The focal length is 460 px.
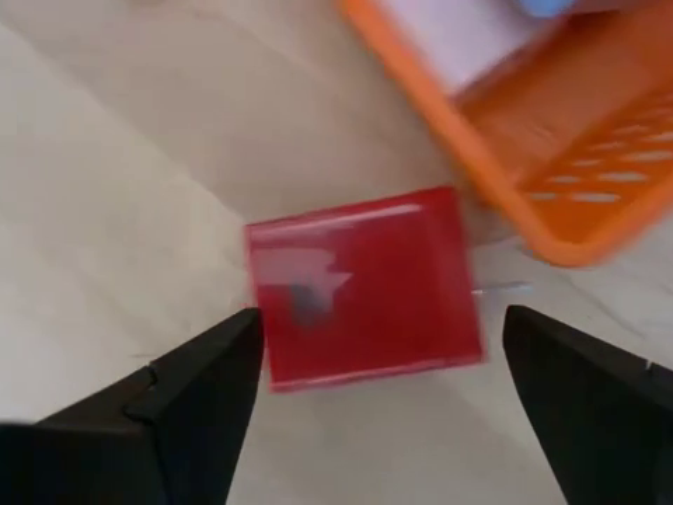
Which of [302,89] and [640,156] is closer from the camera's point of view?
[640,156]

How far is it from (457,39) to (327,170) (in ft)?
0.170

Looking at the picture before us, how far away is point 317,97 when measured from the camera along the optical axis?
0.139 m

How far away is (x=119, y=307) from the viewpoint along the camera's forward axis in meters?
0.146

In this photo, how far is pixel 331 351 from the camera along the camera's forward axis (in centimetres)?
11.0

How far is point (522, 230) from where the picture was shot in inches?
3.22

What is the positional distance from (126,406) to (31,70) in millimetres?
139

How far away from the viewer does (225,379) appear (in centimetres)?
8.1

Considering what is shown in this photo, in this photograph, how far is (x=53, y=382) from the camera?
0.148 m

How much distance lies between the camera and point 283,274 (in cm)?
11.0

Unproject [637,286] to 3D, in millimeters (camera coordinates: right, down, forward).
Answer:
(87, 10, 129)

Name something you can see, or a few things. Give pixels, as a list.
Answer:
- orange mesh basket (600,140)

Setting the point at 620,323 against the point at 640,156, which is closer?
the point at 640,156

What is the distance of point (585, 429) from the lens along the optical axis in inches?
2.99

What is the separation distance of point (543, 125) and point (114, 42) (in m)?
0.137

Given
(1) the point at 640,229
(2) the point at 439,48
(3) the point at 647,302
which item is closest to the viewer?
(1) the point at 640,229

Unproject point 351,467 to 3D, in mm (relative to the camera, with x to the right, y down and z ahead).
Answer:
(5, 65, 136)
